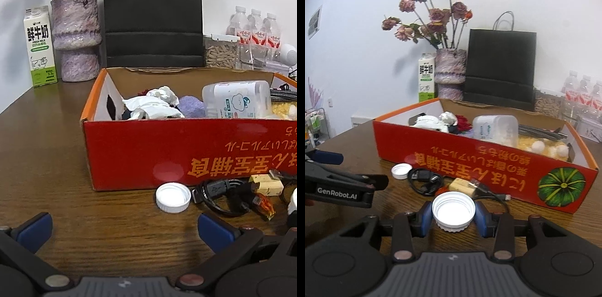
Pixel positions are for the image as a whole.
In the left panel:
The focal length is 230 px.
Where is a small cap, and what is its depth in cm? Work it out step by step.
Pixel: (172, 197)
Opposite edges: (155, 198), (191, 198)
Size in the image = 191 − 155 = 36 px
Actual size ≈ 3.1 cm
Depth = focal length × actual size ÷ size in the image = 230 × 3.1 ÷ 36 = 19.8 cm
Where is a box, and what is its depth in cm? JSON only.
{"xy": [219, 151], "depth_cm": 18.8}
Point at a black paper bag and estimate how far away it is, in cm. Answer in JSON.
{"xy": [153, 13], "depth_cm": 50.6}
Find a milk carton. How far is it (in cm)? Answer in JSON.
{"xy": [40, 50], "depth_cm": 56.4}
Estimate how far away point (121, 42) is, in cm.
54.6
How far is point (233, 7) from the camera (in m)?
0.56
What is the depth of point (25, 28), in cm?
52.1
